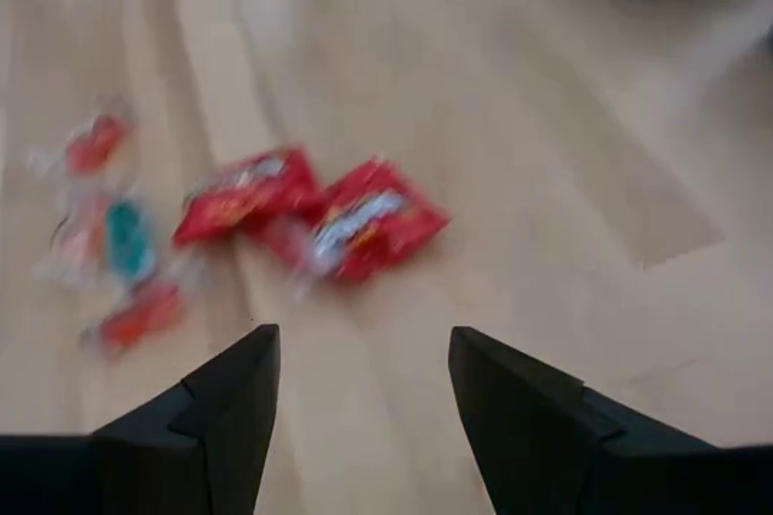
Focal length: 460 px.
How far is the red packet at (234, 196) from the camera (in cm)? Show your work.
Physical span ≈ 7.3 cm
Opposite edges: (187, 211), (313, 173)
Span in the image = √((313 - 187)² + (211 - 173)²) = 132 px
Depth = focal length × physical span / span in the image = 460 × 7.3 / 132 = 25.4 cm
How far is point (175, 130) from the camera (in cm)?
30.8
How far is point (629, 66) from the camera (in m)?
0.291
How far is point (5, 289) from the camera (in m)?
0.263
